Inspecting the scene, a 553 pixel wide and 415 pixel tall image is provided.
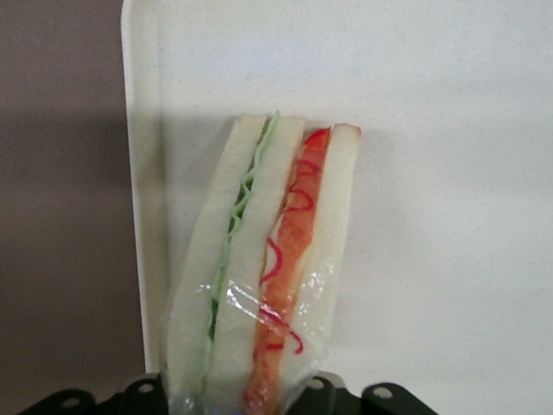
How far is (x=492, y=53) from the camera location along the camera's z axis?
0.549 feet

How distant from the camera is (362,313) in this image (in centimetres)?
20.2

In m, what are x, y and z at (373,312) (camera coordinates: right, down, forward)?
(0.050, 0.054, 0.202)

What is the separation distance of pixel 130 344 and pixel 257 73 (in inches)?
6.18

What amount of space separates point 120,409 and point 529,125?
19.1 centimetres

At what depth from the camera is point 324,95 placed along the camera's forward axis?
17.5 centimetres

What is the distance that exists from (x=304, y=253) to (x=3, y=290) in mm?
179

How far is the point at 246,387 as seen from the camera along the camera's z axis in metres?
0.100

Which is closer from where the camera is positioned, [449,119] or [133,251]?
[449,119]

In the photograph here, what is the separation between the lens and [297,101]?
0.578ft

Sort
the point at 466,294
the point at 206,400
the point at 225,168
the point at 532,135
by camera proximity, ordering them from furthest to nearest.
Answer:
the point at 466,294 → the point at 532,135 → the point at 225,168 → the point at 206,400

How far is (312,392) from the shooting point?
11.1 cm

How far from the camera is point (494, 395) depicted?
0.212m

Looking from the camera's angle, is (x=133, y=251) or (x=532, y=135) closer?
(x=532, y=135)

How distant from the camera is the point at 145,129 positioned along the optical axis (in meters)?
0.183

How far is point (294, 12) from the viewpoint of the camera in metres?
0.167

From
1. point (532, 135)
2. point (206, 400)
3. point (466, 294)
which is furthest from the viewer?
point (466, 294)

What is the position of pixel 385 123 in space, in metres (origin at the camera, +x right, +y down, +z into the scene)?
(0.049, -0.037, 0.177)

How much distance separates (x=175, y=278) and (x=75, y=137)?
0.082 m

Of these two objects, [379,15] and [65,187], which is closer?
[379,15]

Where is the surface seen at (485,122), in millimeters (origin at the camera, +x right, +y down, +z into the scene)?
(93, -37, 175)

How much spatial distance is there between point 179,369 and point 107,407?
0.025 m

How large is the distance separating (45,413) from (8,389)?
171 mm
